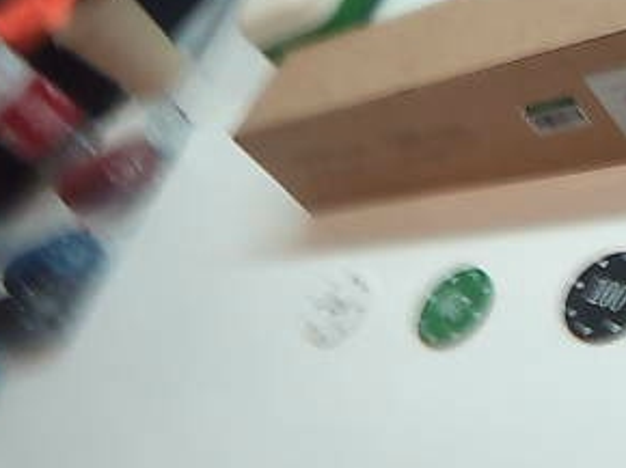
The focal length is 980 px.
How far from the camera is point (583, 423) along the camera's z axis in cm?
32.9

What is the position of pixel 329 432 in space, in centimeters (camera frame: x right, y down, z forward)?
(0.8, 8.2, 42.3)

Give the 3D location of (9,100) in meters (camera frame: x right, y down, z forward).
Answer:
(-0.238, -0.108, 0.821)

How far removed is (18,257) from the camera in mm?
704

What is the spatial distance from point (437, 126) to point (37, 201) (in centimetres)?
56.4

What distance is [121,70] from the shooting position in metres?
0.859

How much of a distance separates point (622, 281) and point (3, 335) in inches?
17.59

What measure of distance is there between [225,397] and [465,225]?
0.144 m

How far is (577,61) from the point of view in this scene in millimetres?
357

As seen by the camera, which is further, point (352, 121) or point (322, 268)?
point (322, 268)

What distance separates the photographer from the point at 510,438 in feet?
1.142

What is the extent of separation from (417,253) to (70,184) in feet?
1.225

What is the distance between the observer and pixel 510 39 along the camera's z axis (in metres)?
0.384

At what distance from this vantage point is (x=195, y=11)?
0.971 metres

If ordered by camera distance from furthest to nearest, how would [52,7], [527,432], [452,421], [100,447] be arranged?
[52,7] → [100,447] → [452,421] → [527,432]

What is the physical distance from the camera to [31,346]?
0.692 metres

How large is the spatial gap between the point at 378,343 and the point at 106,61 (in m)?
0.502

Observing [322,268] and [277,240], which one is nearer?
[322,268]

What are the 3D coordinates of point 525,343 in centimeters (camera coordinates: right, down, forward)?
(8.0, 4.2, 37.1)

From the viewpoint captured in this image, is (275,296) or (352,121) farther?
(275,296)

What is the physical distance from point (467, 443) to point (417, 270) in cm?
10.5

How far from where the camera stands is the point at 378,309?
0.450 m

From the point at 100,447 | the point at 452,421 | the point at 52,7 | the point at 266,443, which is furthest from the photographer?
the point at 52,7
